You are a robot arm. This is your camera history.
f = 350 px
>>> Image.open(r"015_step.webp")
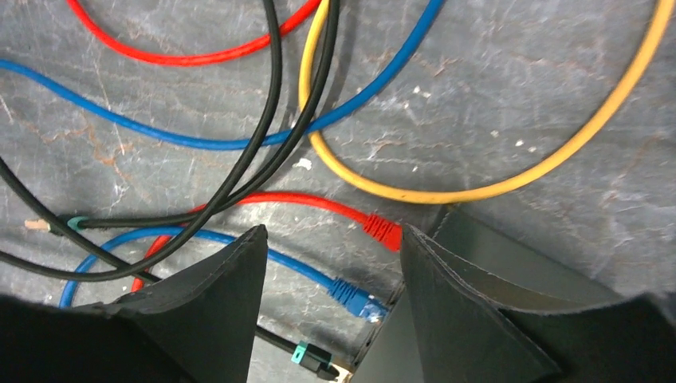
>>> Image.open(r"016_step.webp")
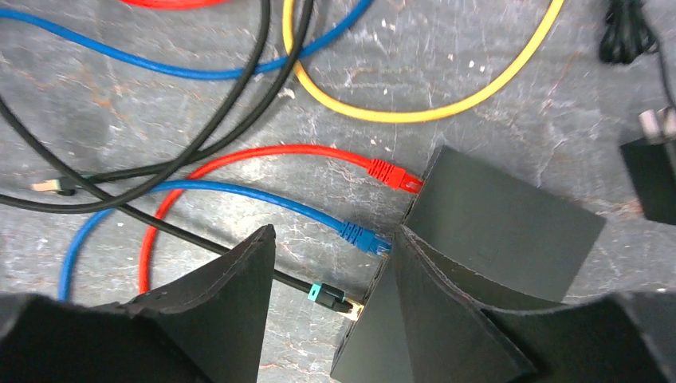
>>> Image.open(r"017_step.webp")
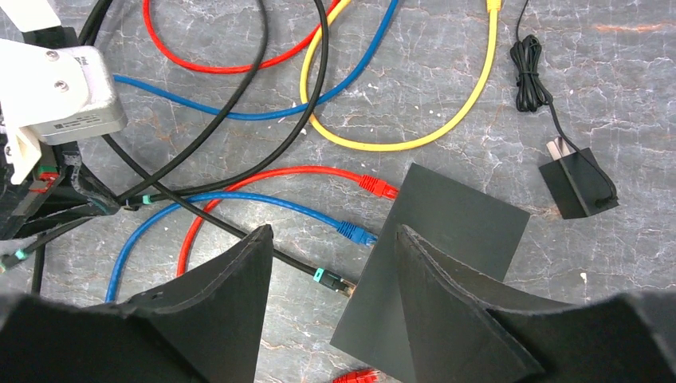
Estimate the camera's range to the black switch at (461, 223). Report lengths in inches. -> 10.6 in.
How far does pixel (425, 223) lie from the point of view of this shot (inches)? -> 10.7 in.
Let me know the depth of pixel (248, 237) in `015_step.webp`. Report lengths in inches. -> 4.9 in.
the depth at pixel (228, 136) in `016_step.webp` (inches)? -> 8.9 in.
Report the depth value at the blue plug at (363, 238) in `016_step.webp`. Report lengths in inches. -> 8.4 in.
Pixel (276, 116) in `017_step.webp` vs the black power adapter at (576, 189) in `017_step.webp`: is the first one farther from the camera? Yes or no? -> Yes.
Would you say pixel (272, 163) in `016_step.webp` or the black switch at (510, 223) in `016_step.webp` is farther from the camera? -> Pixel (272, 163) in `016_step.webp`.
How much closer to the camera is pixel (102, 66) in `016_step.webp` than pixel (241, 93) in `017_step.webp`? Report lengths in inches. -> 3.1 in.
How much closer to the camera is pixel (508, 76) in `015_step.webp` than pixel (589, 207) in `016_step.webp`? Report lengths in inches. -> 1.4 in.
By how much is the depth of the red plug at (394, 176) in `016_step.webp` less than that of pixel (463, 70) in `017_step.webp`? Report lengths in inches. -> 4.0 in.
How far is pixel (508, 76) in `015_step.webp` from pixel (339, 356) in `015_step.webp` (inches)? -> 7.4 in.
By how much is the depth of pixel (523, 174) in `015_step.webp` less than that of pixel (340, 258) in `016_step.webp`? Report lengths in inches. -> 2.1 in.
